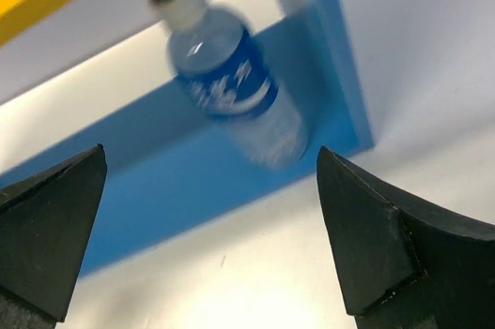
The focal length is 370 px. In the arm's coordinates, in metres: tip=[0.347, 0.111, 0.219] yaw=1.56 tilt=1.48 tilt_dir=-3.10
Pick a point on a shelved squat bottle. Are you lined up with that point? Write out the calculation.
Shelved squat bottle: at (216, 57)
Going straight down, the gripper lands at: (329, 261)
Gap right in the picture ≈ -0.017 m
Gap up in the picture ≈ 0.089 m
Picture right, in the arm's axes = (cos(yaw), sin(yaw)) = (cos(1.56), sin(1.56)) = (0.011, 1.000)
Picture up, in the arm's axes = (-sin(yaw), cos(yaw)) = (-1.000, 0.011)
Move = gap right × picture right + gap up × picture up = -0.017 × (0.011, 1.000) + 0.089 × (-1.000, 0.011) = (-0.089, -0.016) m
New position = tip + move = (0.347, 0.111) + (-0.089, -0.016) = (0.258, 0.095) m
Distance to move = √((-0.089)² + (-0.016)²) = 0.090 m
Lined up (within 0.02 m)? 0.090 ≥ 0.02, so no
